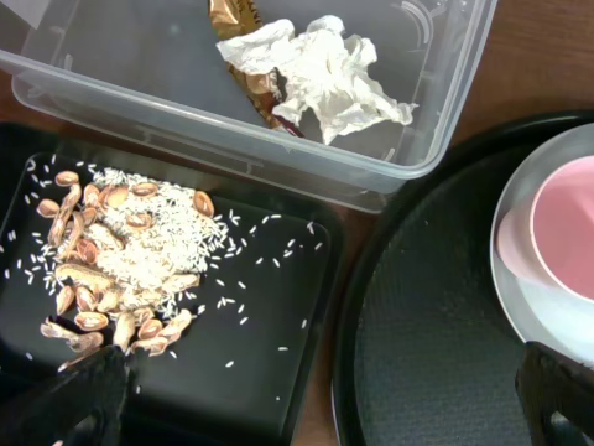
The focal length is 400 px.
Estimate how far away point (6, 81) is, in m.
0.329
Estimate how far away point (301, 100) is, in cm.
27.1
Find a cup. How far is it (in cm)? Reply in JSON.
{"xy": [593, 239], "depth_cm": 24.6}
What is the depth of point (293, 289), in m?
0.291
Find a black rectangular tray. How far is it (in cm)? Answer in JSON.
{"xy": [206, 403], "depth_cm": 28.0}
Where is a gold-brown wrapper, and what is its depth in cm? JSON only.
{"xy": [228, 20], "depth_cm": 30.1}
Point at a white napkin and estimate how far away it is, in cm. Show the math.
Location: (321, 62)
Endpoints: (278, 114), (362, 39)
Apparent size = √((362 - 278)² + (114 - 39)²) = 113 px
Real size ≈ 8.0 cm
Depth = focal length × real size / apparent size = 400 × 8.0 / 113 = 28.3 cm
